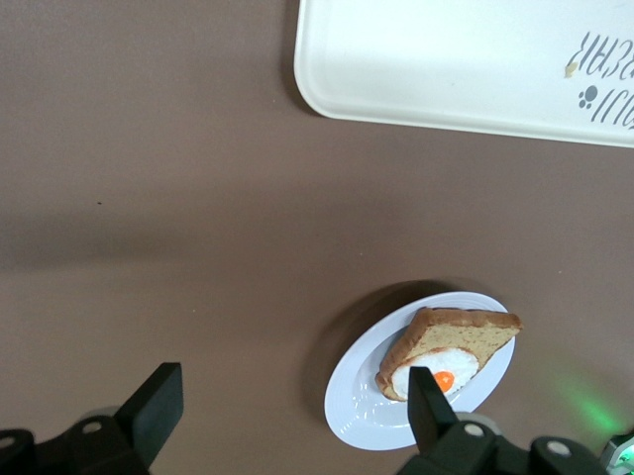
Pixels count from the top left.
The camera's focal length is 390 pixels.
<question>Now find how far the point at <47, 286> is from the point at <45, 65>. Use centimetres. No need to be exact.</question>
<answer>15 cm</answer>
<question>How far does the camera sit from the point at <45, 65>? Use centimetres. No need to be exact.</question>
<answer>22 cm</answer>
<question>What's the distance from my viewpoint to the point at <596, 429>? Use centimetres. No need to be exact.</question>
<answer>66 cm</answer>
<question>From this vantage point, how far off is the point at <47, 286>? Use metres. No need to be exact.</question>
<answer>0.28 m</answer>
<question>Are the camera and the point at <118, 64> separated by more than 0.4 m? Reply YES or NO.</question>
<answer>NO</answer>
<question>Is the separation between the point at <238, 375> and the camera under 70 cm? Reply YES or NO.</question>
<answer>YES</answer>
